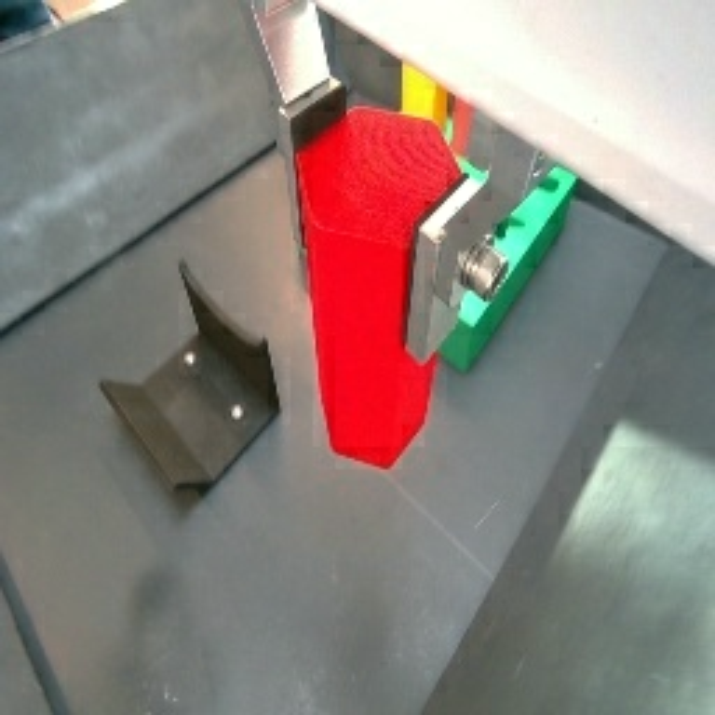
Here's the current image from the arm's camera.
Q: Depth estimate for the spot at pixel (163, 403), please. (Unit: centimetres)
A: 40.8
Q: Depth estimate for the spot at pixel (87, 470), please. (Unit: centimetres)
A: 38.3
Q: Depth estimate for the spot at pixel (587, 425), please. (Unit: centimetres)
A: 36.4
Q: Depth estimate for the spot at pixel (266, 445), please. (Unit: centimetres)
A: 38.8
